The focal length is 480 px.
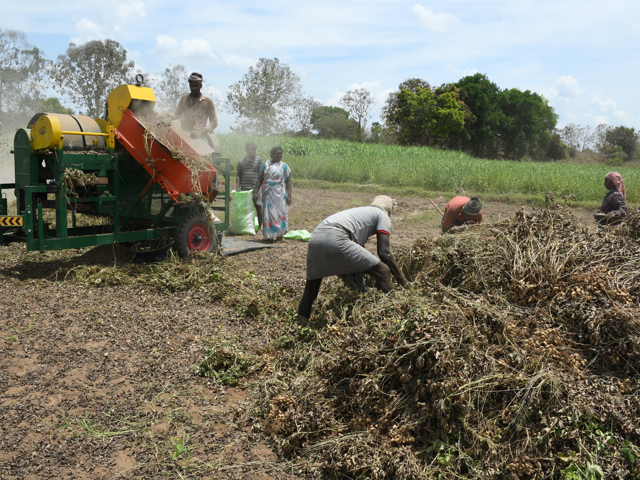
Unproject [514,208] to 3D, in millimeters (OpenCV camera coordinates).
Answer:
(5556, -905, 13803)

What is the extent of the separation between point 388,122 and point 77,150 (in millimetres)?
37575

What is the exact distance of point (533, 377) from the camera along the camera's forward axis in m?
2.74

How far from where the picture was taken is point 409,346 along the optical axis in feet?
9.70

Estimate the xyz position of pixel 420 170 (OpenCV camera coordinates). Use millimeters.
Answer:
(3683, -2550, 17770)

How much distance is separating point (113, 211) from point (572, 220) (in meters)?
5.61

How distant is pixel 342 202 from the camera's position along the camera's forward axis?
13.8 meters

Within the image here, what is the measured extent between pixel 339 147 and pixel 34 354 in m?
22.5

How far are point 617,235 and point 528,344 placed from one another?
187 cm

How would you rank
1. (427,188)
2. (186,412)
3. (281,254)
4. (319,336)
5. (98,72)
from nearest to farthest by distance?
(186,412)
(319,336)
(281,254)
(427,188)
(98,72)

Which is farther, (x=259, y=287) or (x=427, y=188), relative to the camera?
(x=427, y=188)

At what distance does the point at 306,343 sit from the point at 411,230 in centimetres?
664

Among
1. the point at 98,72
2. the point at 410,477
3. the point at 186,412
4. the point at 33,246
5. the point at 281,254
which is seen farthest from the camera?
the point at 98,72

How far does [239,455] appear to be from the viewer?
9.69 ft

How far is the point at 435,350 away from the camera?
114 inches

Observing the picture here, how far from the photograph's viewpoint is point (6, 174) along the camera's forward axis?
14059 mm

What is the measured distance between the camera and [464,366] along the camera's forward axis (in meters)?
2.88

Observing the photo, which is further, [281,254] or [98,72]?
[98,72]

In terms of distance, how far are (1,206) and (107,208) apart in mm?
1285

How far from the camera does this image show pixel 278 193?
340 inches

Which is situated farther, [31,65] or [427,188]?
[31,65]

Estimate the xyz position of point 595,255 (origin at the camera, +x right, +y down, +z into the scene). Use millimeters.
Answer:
(2120, 116, 3717)

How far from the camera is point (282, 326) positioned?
4.56m
